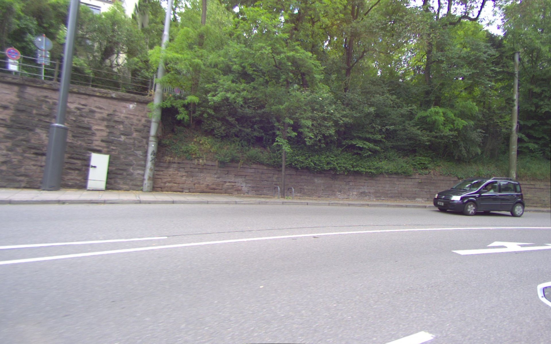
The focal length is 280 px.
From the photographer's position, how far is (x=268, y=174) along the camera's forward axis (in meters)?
14.9

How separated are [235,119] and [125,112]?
4833mm

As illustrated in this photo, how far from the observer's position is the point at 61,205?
7296 mm

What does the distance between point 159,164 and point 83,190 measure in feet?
10.8

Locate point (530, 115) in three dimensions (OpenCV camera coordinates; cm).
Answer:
(1878, -422, 2102)

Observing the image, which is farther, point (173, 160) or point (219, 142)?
point (219, 142)

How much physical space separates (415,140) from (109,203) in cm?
1695

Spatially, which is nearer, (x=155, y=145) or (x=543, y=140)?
(x=155, y=145)

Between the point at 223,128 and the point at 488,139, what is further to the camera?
the point at 488,139

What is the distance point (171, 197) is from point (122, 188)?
12.0 ft

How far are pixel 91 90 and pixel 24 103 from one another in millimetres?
2214

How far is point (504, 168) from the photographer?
59.7 feet

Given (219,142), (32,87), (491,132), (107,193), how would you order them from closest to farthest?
(107,193) → (32,87) → (219,142) → (491,132)

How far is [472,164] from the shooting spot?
18226mm

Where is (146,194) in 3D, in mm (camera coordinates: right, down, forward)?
(-4529, 682, 9775)

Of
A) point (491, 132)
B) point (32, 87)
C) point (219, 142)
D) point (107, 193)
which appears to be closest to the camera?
point (107, 193)

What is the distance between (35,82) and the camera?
10.8 m

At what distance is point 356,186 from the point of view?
648 inches

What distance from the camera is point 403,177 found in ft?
56.4

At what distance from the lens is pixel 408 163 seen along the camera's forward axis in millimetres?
17489

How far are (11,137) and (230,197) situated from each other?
8.18 meters

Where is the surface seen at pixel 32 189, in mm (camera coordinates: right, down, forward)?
(-8159, 489, 9415)

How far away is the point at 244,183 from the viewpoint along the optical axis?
1447 centimetres
